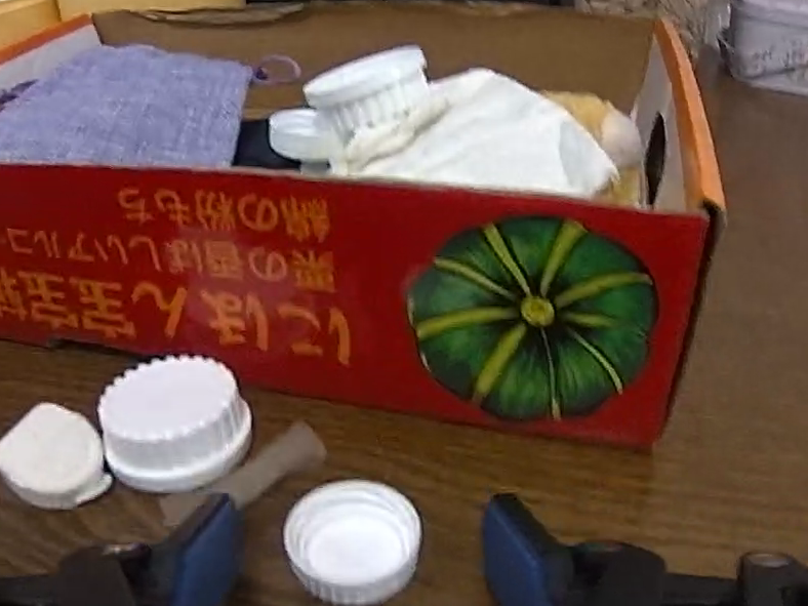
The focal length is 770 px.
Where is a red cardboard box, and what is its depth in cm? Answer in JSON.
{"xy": [176, 258], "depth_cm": 19.9}
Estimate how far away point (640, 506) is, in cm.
17.7
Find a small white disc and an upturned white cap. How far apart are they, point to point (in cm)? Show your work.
Small white disc: pixel (50, 455), depth ≈ 18.5 cm
Upturned white cap: pixel (353, 542), depth ≈ 16.2 cm
Difference across the image ≈ 8.0 cm
Depth difference = 18.5 - 16.2 = 2.3 cm
Straight-line distance = √(difference across the image² + depth difference²) = √(8.0² + 2.3²) = 8.3 cm
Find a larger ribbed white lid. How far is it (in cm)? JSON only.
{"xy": [176, 425], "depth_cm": 18.6}
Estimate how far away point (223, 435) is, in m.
0.190
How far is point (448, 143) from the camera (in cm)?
21.8
